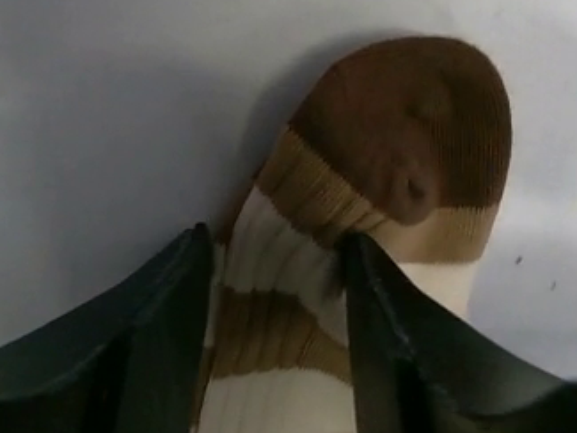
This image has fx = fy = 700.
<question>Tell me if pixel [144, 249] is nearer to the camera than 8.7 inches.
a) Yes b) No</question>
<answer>a) Yes</answer>
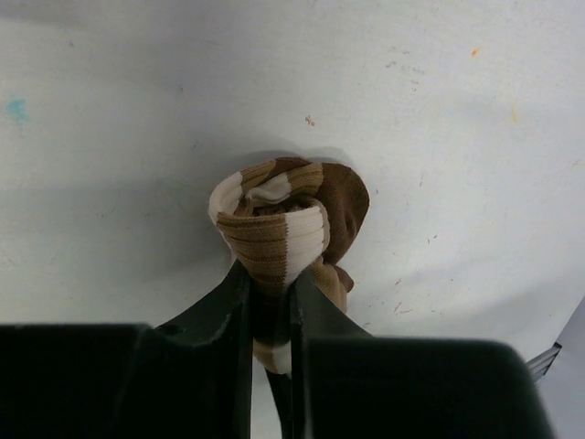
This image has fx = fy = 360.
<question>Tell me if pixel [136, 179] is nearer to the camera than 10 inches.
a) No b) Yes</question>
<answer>b) Yes</answer>
